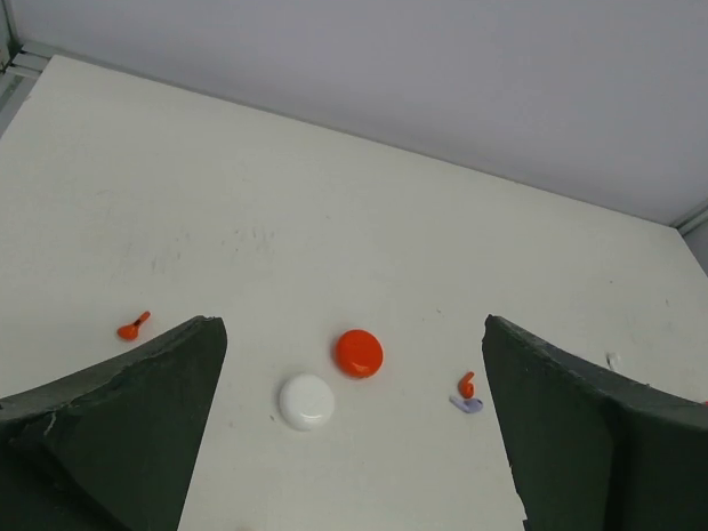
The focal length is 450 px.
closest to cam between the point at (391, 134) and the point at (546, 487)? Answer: The point at (546, 487)
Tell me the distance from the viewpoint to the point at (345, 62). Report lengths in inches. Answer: 23.8 inches
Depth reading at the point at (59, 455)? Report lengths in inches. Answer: 2.7 inches
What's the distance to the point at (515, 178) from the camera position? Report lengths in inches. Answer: 31.2 inches
